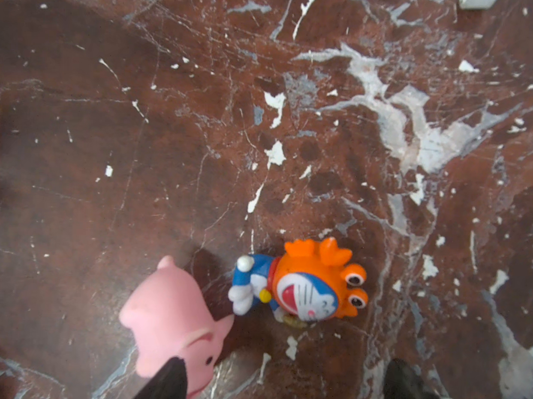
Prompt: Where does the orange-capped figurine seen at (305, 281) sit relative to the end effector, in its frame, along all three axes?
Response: right: 0.4 inches, then up: 0.8 inches, then forward: 0.7 inches

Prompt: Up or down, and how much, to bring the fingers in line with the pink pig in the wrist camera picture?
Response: up: 0.2 inches

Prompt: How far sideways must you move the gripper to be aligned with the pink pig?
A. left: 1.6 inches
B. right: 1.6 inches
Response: A. left: 1.6 inches

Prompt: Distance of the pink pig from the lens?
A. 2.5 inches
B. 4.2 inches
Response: B. 4.2 inches

